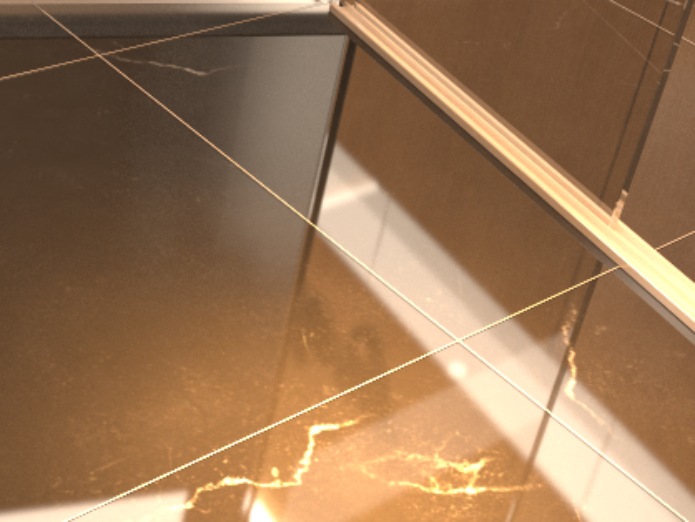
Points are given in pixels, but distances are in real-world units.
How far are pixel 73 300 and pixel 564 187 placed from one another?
3.27ft

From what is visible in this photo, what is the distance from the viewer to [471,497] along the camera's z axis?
2089mm

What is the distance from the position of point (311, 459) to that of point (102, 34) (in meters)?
1.24

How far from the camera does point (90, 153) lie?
2.60m

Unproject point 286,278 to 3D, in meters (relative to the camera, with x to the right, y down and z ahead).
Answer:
(-0.10, 0.03, 2.41)

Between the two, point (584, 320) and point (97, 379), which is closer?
point (97, 379)

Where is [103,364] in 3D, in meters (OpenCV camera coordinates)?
(-0.36, 0.15, 2.15)

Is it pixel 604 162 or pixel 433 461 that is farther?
pixel 604 162

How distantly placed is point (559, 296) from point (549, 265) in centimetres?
9

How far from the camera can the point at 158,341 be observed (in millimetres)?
2221

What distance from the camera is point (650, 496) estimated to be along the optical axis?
2.17 meters

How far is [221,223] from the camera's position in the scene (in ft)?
8.22

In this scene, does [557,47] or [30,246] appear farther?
[557,47]

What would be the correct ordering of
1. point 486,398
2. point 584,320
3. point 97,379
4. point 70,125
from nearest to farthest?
point 97,379, point 486,398, point 584,320, point 70,125

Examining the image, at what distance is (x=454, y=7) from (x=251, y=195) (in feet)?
2.16

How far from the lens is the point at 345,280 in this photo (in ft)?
8.01

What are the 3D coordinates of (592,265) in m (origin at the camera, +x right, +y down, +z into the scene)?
(0.43, 0.00, 2.63)

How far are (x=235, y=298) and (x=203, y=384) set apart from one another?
221 millimetres

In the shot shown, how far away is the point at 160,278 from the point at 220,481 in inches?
17.5

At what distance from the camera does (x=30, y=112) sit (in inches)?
105

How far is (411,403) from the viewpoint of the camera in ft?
7.30

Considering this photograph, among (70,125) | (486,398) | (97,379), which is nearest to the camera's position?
(97,379)

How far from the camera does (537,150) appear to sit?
2824 millimetres
